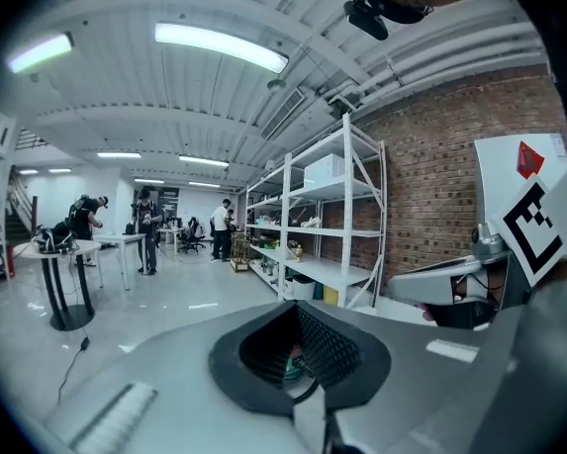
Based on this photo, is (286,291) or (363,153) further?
(286,291)

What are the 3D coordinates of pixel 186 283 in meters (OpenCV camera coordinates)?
(-1.593, 0.912, 2.153)

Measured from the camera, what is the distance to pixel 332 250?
76.81 inches

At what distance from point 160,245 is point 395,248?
6237mm

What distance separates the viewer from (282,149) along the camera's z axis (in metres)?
3.406

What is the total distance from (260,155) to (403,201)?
356.2 cm

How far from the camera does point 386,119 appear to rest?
1.247 metres

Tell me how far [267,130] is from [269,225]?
1.595 meters

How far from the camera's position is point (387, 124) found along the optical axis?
1248mm

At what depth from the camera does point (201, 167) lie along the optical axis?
4496 millimetres

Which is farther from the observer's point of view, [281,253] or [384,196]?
[281,253]

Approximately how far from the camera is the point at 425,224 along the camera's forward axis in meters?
0.983

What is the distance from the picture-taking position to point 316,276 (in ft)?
4.221

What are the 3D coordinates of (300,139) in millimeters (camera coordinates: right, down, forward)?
(274, -1517, 2375)

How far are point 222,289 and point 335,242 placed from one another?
5.964ft

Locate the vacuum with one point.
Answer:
(292, 359)

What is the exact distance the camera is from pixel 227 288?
2188 mm

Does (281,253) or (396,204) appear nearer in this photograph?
(396,204)
